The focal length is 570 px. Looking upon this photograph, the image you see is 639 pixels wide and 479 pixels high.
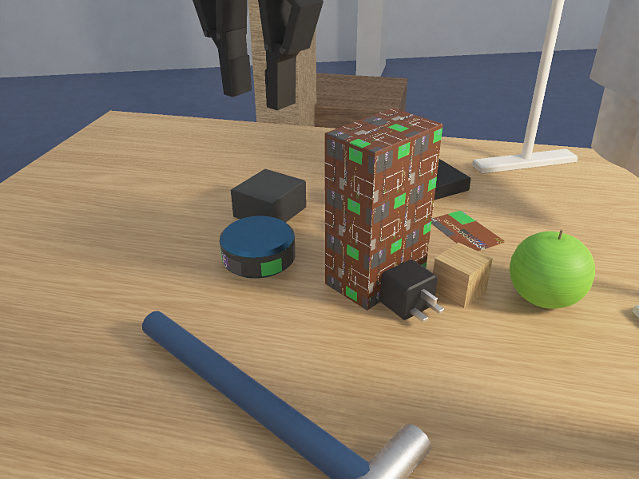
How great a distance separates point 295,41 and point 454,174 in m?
0.450

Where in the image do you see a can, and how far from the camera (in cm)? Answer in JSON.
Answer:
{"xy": [257, 247], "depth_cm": 62.1}

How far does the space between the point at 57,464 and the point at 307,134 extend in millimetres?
671

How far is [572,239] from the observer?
0.562 meters

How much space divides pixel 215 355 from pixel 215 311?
93mm

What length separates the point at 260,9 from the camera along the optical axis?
0.401 meters

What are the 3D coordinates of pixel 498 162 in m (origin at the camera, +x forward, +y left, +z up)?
(0.850, -0.266, 0.115)

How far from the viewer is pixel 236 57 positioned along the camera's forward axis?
0.454 meters

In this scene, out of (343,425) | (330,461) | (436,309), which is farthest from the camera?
(436,309)

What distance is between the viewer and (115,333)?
55.8 cm

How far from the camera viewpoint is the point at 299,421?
0.436 meters

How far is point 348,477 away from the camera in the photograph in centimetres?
39.9

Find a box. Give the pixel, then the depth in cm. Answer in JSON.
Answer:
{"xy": [269, 196], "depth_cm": 70.4}

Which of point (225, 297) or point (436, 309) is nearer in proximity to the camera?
point (436, 309)

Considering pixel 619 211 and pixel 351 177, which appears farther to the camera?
pixel 619 211

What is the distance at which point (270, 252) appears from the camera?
24.23 inches

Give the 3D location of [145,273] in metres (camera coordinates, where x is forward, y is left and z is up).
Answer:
(0.641, 0.195, -0.038)

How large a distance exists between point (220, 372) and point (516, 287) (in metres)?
0.307

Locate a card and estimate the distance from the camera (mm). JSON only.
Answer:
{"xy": [466, 231], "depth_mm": 710}

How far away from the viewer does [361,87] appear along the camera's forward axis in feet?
8.164
